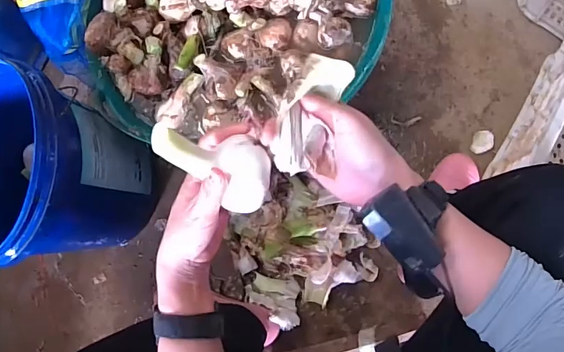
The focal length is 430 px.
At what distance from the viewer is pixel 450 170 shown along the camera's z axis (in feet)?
2.294

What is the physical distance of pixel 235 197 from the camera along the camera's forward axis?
0.352 metres

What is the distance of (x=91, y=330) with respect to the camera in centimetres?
83.9

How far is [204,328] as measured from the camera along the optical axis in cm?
37.2

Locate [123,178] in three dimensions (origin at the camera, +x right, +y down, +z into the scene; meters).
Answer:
(-0.260, 0.006, 0.677)

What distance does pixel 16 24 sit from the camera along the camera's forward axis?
0.787 m

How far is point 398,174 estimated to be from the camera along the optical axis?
347 millimetres

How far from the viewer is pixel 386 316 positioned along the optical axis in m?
0.746

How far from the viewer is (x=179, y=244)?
36.8 cm

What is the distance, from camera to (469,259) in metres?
0.316
